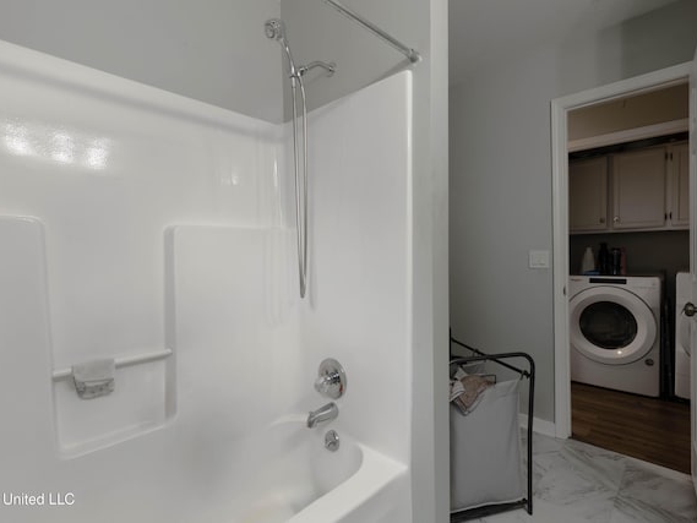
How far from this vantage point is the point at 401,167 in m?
1.03

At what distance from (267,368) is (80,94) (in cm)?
106

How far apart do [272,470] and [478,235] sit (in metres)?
1.96

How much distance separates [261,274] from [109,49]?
0.88 metres

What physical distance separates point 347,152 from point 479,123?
5.61 feet

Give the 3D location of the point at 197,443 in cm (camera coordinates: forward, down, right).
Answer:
(118, 61, -50)

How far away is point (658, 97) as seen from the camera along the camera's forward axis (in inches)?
104

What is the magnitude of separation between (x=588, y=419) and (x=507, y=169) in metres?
1.80

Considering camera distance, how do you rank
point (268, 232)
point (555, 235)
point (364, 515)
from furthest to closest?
1. point (555, 235)
2. point (268, 232)
3. point (364, 515)

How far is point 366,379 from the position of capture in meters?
1.14

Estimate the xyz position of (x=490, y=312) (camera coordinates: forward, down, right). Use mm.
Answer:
(2417, 361, 1001)

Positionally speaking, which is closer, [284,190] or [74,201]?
[74,201]

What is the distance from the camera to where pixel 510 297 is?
2322 millimetres

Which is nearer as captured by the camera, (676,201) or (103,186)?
(103,186)

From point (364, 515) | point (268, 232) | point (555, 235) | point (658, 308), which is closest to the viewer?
point (364, 515)

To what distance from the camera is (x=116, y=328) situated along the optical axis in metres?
1.07

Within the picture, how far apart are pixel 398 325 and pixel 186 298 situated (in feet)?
2.31

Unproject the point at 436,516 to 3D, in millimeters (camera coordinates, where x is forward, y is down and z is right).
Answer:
(1105, 815, 283)

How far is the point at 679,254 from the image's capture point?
9.77ft

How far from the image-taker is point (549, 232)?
2138 mm

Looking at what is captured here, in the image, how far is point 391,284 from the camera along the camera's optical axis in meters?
1.06

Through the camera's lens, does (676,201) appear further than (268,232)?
Yes

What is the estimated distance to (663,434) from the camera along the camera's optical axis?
6.95 feet
